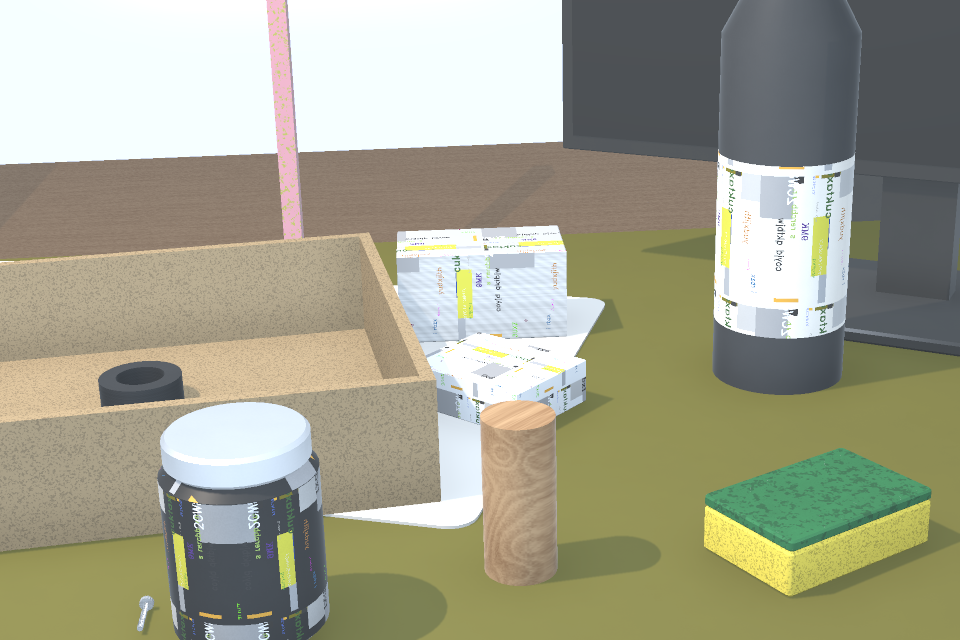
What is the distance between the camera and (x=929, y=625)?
71.6 cm

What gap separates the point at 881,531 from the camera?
767 millimetres

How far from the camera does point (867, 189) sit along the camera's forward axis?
11.944ft

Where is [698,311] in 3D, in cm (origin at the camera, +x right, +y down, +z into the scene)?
(16.8, -0.7, 114.8)

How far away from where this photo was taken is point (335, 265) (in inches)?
43.21

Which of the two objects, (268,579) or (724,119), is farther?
(724,119)

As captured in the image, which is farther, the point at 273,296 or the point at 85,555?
the point at 273,296

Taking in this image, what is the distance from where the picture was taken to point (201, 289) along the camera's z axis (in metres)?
1.084

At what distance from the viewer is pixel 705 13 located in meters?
1.133

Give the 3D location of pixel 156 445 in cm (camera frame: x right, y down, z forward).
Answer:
(-17.5, 6.8, 80.6)

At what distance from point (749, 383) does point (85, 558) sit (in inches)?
17.51

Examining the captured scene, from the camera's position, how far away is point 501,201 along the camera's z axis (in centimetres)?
473.4

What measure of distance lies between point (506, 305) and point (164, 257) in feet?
0.817

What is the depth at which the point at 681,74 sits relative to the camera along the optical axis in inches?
45.58

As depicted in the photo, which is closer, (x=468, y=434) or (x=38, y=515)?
(x=38, y=515)

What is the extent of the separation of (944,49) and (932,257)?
0.519ft

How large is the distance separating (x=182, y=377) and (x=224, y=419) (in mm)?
336
